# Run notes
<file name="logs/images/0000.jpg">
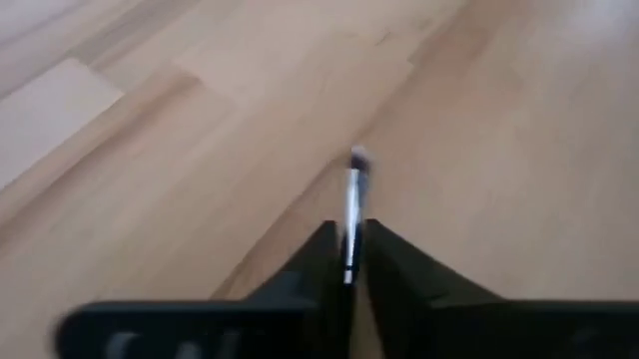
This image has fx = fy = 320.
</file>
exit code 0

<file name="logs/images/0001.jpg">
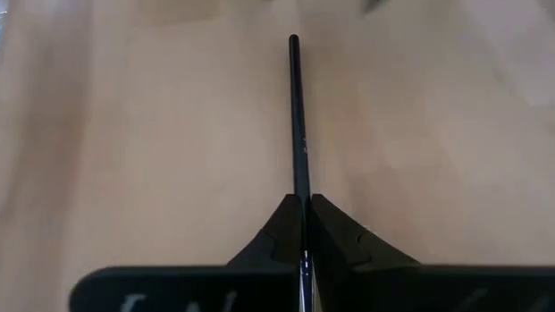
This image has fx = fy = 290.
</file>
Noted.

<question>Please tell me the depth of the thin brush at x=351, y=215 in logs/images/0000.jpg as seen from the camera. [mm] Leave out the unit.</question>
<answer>95</answer>
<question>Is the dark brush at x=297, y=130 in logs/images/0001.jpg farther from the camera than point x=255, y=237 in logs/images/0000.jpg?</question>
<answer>yes</answer>
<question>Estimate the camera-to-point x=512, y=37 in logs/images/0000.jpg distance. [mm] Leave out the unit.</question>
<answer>117</answer>
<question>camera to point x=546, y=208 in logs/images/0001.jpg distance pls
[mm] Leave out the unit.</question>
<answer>103</answer>
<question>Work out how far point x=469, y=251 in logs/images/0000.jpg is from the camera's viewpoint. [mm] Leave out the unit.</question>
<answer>88</answer>
